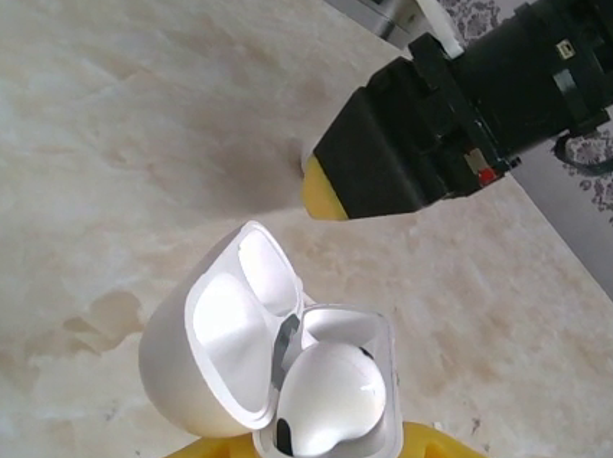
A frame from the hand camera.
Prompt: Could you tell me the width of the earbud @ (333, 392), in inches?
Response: 0.6 in

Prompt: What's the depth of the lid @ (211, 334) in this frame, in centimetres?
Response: 8.0 cm

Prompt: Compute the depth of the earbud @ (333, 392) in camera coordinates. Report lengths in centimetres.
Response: 7.9 cm

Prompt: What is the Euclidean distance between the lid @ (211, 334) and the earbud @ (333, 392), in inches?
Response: 0.7 in

